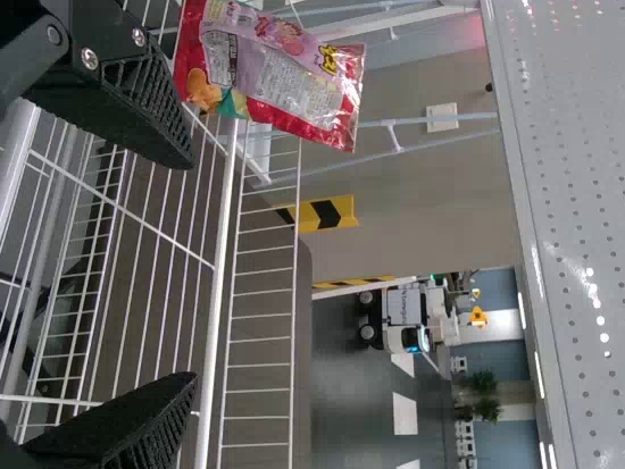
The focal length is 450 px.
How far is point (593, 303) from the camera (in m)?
0.417
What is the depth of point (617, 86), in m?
0.488
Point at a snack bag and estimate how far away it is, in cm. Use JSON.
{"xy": [246, 64], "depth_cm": 50.3}
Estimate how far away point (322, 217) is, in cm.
171.4
